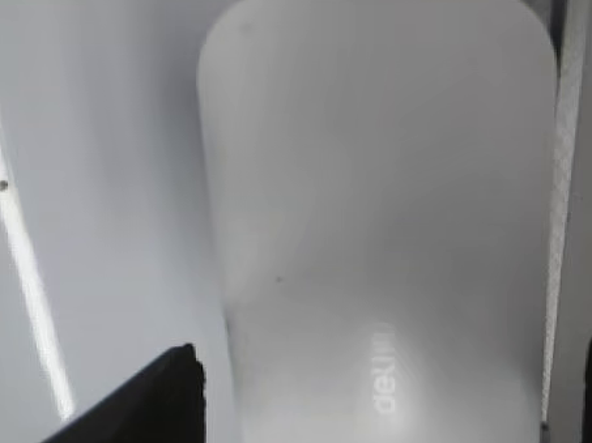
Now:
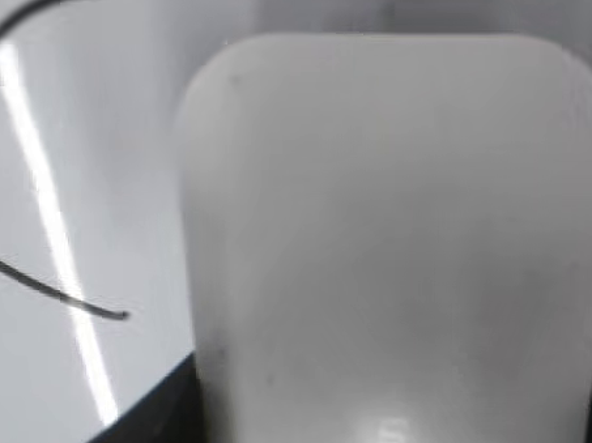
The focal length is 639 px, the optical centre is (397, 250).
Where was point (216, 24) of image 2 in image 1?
out of view
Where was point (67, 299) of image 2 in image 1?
out of view
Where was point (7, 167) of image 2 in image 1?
out of view
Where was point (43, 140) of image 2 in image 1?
out of view
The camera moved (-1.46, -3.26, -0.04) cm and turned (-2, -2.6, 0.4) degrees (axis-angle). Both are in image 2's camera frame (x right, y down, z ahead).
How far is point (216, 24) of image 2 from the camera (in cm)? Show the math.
Same point in image 1: out of view, so can't triangulate
Depth: about 12.4 cm
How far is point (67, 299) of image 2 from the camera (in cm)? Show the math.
Same point in image 1: out of view, so can't triangulate
Depth: about 15.1 cm
